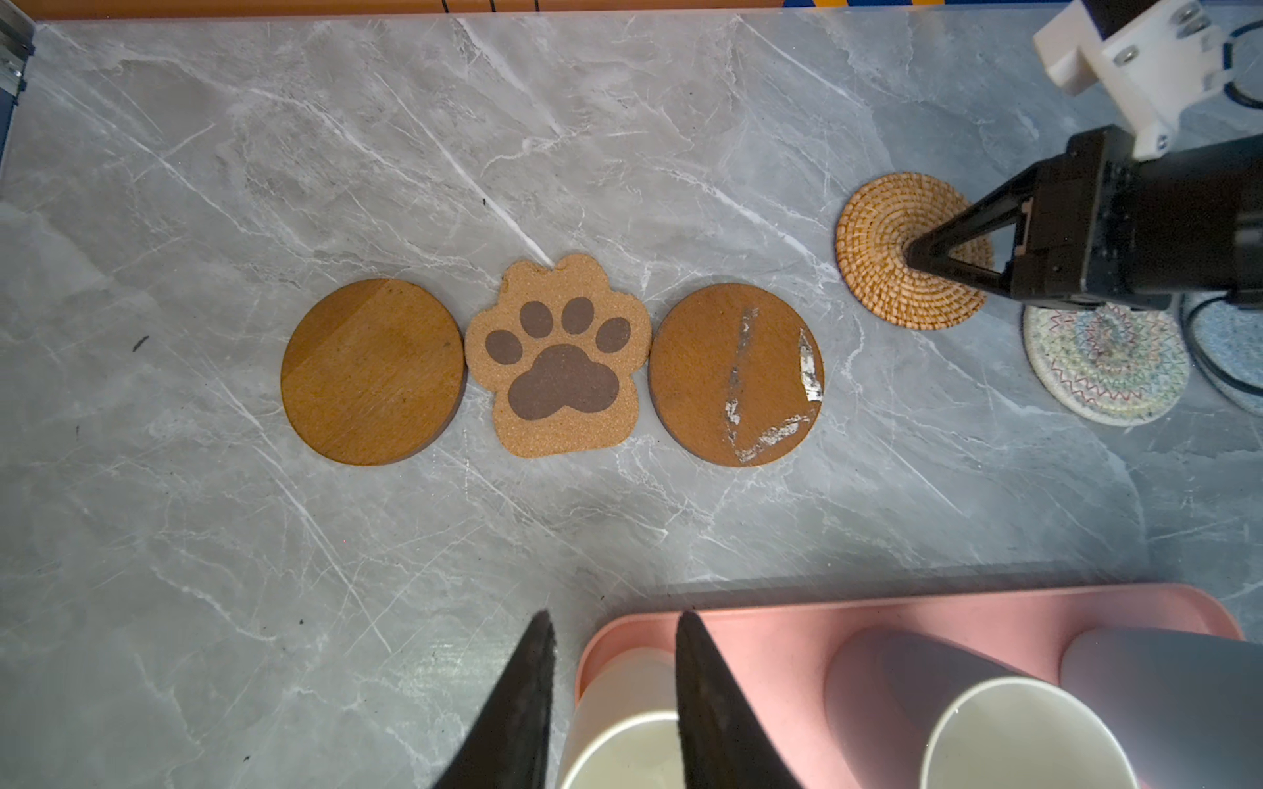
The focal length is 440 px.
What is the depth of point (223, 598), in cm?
25.5
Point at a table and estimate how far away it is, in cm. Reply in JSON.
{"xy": [616, 137], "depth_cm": 31.7}
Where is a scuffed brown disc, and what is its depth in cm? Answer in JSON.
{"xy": [737, 373], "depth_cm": 27.5}
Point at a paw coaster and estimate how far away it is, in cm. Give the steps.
Location: (560, 359)
Edges: (550, 269), (571, 451)
Size in the image = √((571 - 550)² + (451 - 269)²) = 183 px
True size ≈ 11.1 cm
Depth = focal length · true size / size in the image = 440 · 11.1 / 183 = 26.7 cm
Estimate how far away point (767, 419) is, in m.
0.269
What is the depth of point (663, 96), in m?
0.325
